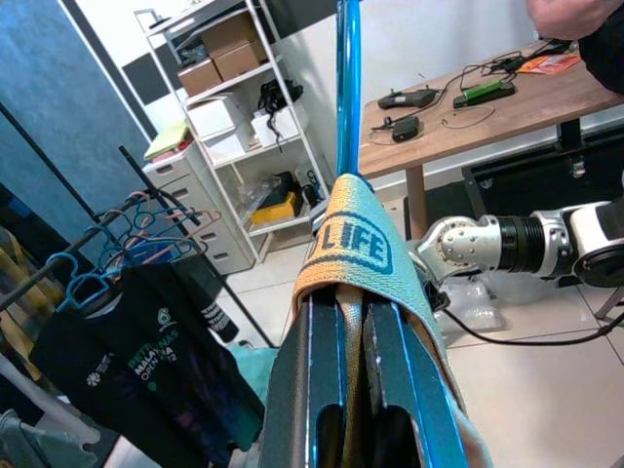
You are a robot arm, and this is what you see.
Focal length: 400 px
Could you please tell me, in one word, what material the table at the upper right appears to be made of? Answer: Wood
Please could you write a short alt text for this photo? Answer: A gripper holds a piece of fabric in a room with a clothes rack, a shelving unit and a table.
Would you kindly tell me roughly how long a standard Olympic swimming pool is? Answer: About 50 metres
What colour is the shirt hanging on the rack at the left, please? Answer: The shirt hanging on the rack is mostly black.
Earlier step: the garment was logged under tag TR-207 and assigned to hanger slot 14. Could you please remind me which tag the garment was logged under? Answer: The garment was logged under tag TR-207.
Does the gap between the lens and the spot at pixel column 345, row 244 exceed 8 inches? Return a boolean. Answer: False
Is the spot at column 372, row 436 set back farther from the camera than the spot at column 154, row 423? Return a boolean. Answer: False
